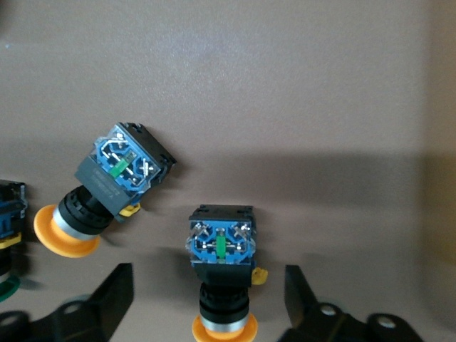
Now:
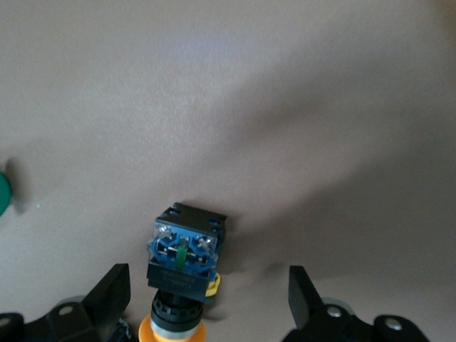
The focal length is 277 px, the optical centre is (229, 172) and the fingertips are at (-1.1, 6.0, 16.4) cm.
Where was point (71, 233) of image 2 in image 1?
[26, 92]
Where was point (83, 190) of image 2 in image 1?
[62, 60]
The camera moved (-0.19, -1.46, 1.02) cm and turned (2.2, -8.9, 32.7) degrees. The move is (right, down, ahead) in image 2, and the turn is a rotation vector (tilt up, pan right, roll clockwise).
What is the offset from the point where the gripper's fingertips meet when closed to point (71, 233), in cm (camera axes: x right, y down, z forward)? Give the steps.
In image 1: (26, 92)
Lens distortion: small
Without the rotation = (26, 92) rotated by (-2.2, 8.9, -32.7) degrees = (78, 209)
Shift in y = 209 − 233 = -24 px
Pixels from centre = 209 − 172 = 37 px
Depth = (focal length × move down − pixels from centre × move ahead) / shift = (277 × (-1.46) − 37 × 1.02) / (-24) = (-404.42 − 37.74) / (-24) = -442.16 / (-24) = 18.4 cm
Right of the camera = (x − centre x) × depth / focal length = (71 − 229) × 18.4 / 277 = -10.5 cm
Down from the camera = (y − centre y) × depth / focal length = (233 − 172) × 18.4 / 277 = 4.1 cm
From the fingertips = (right, down, depth) − fingertips = (-10.5, 4.1, 18.4) − (-1.1, 6.0, 16.4) = (-9.4, -1.9, 2.0) cm
Between the fingers? no
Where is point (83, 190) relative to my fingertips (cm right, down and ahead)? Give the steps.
In image 1: (62, 60)
Lens distortion: small
Without the rotation = (62, 60) rotated by (-2.2, 8.9, -32.7) degrees = (88, 167)
Shift in y = 167 − 190 = -23 px
Pixels from centre = 167 − 172 = -5 px
Depth = (focal length × move down − pixels from centre × move ahead) / shift = (277 × (-1.46) − (-5) × 1.02) / (-23) = (-404.42 − (-5.1)) / (-23) = -399.32 / (-23) = 17.4 cm
Right of the camera ≈ -9.4 cm
Down from the camera ≈ 1.2 cm
From the fingertips = (right, down, depth) − fingertips = (-9.4, 1.2, 17.4) − (-1.1, 6.0, 16.4) = (-8.3, -4.8, 1.0) cm
Between the fingers? no
